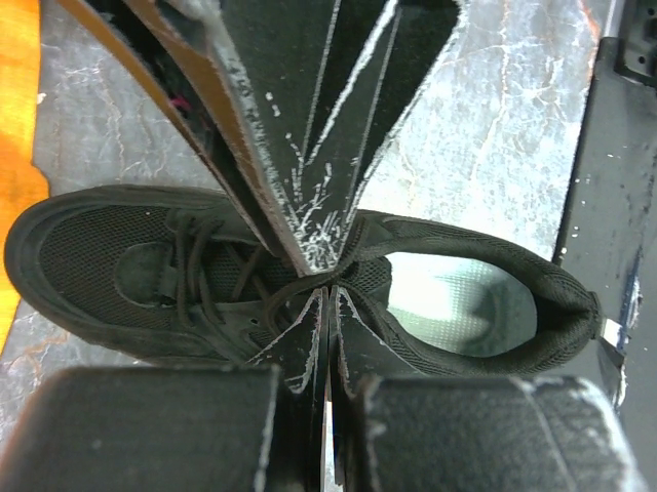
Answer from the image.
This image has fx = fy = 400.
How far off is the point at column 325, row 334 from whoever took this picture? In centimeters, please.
About 10.1 centimeters
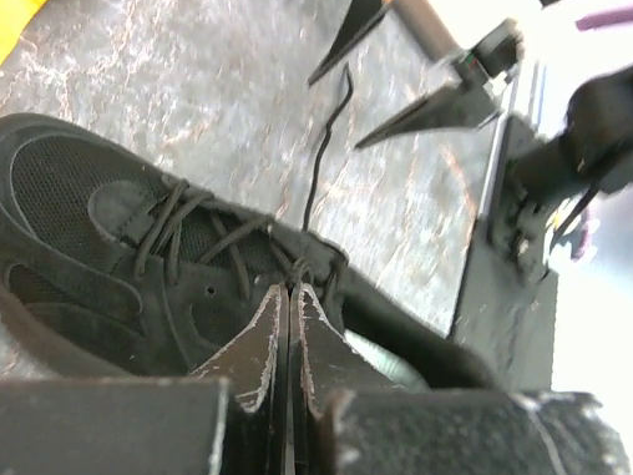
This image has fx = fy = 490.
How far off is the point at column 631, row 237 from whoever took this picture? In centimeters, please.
About 62.2 centimeters
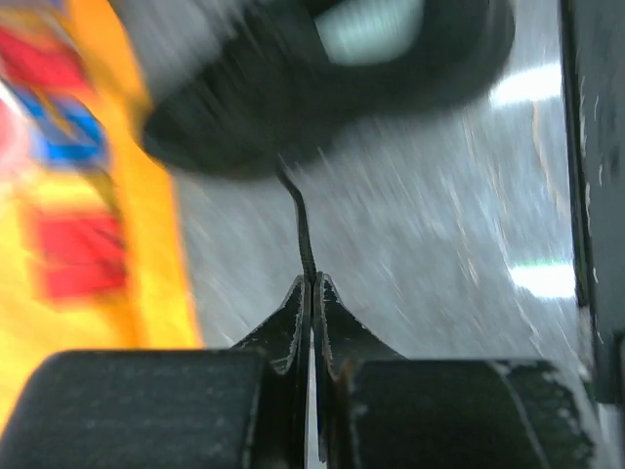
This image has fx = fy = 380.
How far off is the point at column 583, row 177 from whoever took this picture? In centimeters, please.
About 25.6 centimeters
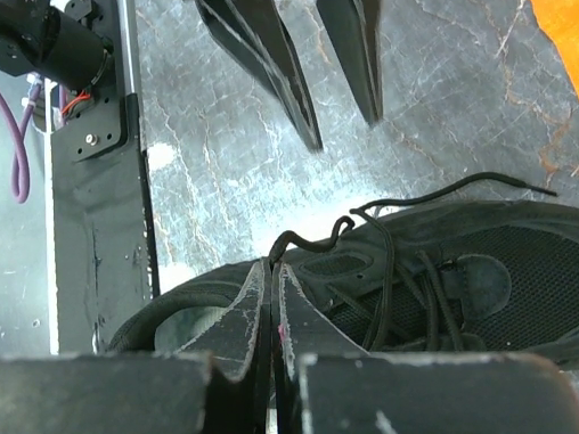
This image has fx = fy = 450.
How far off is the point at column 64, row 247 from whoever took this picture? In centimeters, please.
About 42.8 centimeters
